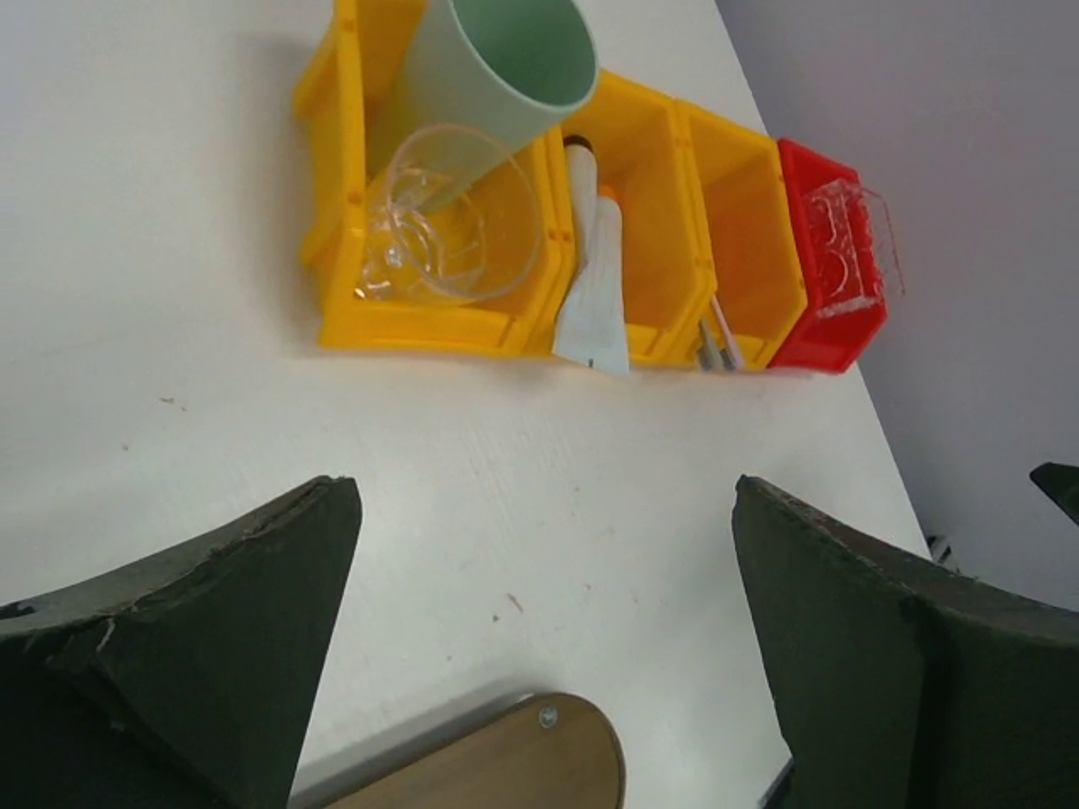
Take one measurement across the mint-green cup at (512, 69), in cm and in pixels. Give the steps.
True span ≈ 10.4 cm
Opposite edges: (392, 89), (595, 56)
Apparent span = sqrt((595 - 392)^2 + (89 - 56)^2) = 206 px
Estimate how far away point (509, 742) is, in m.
0.346
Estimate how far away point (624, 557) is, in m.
0.451
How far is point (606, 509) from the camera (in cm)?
44.9
